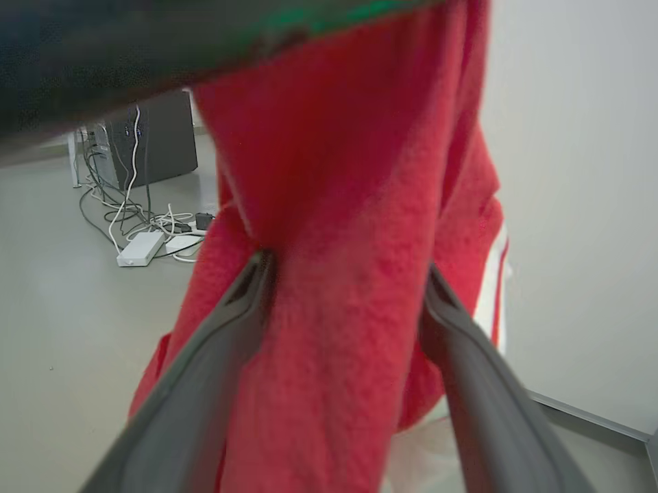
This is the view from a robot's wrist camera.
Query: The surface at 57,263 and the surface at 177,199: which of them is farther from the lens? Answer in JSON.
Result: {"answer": "surface at 177,199"}
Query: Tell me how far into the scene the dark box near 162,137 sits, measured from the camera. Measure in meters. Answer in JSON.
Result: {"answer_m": 1.84}
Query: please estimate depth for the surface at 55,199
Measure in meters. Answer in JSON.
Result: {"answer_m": 1.66}
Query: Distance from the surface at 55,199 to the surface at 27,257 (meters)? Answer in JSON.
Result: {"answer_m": 0.62}
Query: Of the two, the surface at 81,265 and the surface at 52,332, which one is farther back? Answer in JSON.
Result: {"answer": "surface at 81,265"}
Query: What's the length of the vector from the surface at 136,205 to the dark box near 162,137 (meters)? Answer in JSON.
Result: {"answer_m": 0.50}
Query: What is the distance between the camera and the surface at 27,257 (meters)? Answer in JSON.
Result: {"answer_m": 1.17}
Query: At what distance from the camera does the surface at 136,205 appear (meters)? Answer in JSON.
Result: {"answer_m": 1.55}
